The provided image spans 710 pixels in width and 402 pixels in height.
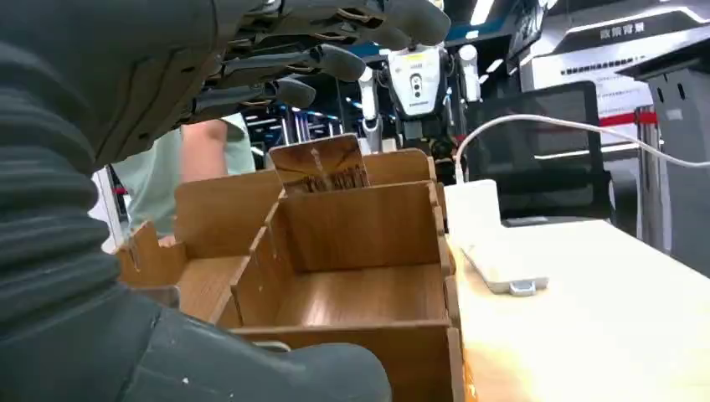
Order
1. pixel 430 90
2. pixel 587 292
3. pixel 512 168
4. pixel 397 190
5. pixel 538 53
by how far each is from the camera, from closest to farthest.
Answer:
pixel 397 190 → pixel 587 292 → pixel 512 168 → pixel 430 90 → pixel 538 53

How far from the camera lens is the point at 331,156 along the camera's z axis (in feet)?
0.69

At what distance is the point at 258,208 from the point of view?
26.5 cm

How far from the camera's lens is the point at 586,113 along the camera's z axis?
1.29 meters

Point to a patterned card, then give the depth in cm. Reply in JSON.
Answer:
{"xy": [322, 167], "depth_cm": 21.7}

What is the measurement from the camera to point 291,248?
0.768 ft

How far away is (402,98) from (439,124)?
282 millimetres

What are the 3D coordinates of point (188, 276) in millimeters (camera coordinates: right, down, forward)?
(-130, 52, 267)

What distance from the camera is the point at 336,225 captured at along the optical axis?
22.6 cm

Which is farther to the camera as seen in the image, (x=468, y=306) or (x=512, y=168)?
(x=512, y=168)

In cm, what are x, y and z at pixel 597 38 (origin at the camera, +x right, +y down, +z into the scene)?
(329.1, -237.0, 502.2)

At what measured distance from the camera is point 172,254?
26.8 centimetres

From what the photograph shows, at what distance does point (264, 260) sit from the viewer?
19.9cm

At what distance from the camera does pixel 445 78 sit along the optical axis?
2.23 metres

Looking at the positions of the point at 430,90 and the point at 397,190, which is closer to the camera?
the point at 397,190

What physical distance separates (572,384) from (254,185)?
23.5 cm

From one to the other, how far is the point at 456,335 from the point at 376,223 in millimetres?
109

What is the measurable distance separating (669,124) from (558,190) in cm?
37.4
